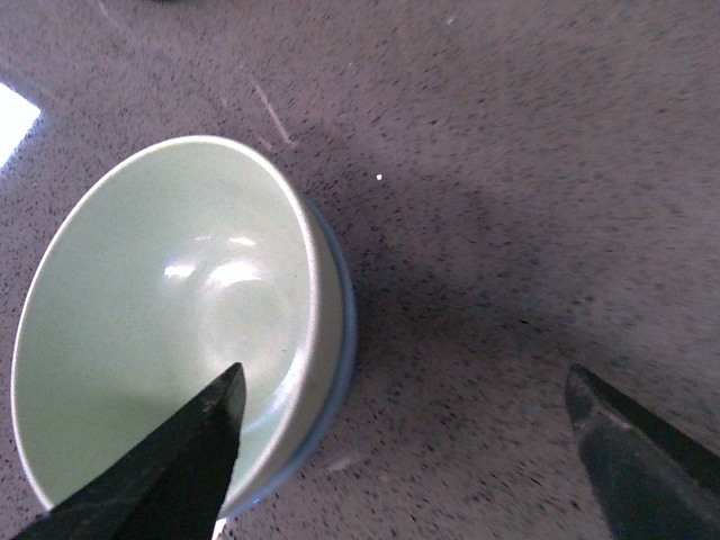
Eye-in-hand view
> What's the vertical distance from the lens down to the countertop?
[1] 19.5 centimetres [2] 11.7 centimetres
[1] 19.5 centimetres
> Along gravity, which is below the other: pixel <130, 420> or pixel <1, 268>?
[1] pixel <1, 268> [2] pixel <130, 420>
[1] pixel <1, 268>
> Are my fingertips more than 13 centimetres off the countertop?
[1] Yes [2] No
[2] No
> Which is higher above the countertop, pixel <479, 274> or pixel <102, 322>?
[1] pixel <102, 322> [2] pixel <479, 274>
[1] pixel <102, 322>
